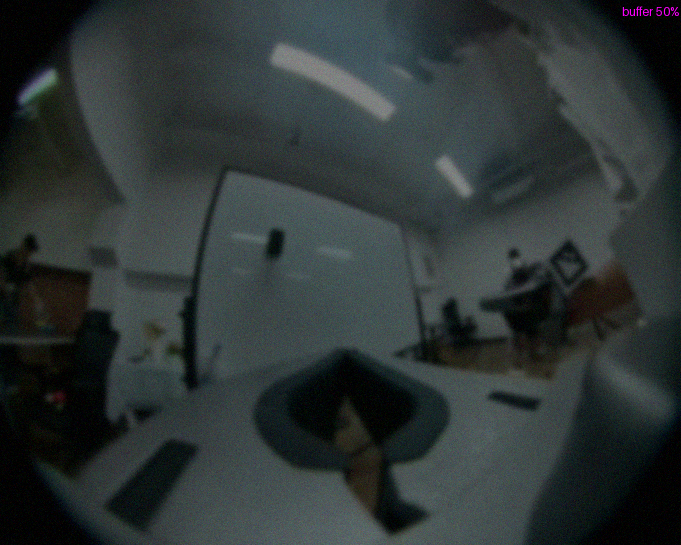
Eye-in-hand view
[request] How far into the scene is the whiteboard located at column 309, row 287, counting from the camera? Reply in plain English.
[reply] 0.65 metres or so.
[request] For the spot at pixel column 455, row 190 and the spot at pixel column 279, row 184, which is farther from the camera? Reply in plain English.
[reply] Looks like the spot at pixel column 455, row 190.
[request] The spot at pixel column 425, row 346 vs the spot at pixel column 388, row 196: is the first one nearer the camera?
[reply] Yes.
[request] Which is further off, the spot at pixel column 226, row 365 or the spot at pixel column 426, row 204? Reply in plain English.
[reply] The farther one is the spot at pixel column 426, row 204.
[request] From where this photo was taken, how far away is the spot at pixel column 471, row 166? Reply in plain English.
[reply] I'd estimate 2.34 metres.
